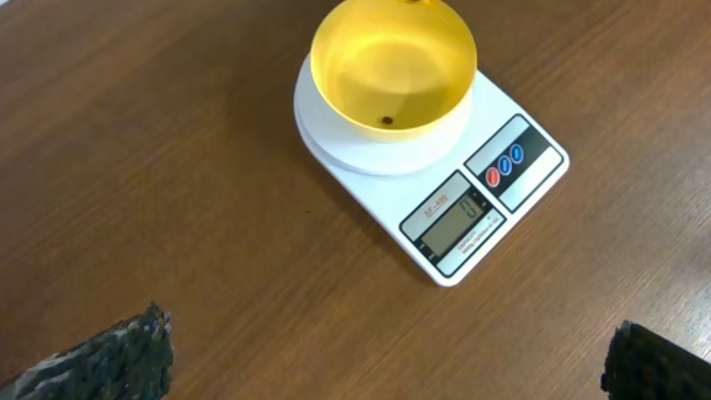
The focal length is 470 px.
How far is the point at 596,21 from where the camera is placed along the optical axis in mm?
429

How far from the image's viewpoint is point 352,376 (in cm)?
35.6

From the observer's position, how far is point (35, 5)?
1.565ft

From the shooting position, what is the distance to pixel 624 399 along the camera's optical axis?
92 millimetres

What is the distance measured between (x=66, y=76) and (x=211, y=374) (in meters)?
0.303

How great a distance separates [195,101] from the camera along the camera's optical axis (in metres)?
0.433

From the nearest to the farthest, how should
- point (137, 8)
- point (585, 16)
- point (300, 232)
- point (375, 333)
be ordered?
point (375, 333) < point (300, 232) < point (585, 16) < point (137, 8)

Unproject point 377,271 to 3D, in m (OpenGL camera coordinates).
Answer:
(0.018, -0.056, -0.376)

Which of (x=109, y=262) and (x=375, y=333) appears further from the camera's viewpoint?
(x=109, y=262)

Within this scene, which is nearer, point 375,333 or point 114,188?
point 375,333

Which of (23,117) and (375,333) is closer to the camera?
(375,333)

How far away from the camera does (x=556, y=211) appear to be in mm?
379

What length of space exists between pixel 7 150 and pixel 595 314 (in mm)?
510

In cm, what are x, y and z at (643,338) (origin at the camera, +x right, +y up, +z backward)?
(5.4, -2.6, -8.5)

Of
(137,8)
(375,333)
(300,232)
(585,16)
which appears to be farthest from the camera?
(137,8)

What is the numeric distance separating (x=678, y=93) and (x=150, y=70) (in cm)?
48.6

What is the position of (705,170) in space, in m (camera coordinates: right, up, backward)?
(0.303, 0.025, -0.379)

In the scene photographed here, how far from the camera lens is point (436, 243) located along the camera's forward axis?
0.360m

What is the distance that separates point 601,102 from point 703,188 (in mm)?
112

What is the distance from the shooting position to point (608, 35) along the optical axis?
42.3cm

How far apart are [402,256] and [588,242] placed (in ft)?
0.498

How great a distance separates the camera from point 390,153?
36.2 cm

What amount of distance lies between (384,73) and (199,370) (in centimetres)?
26.7
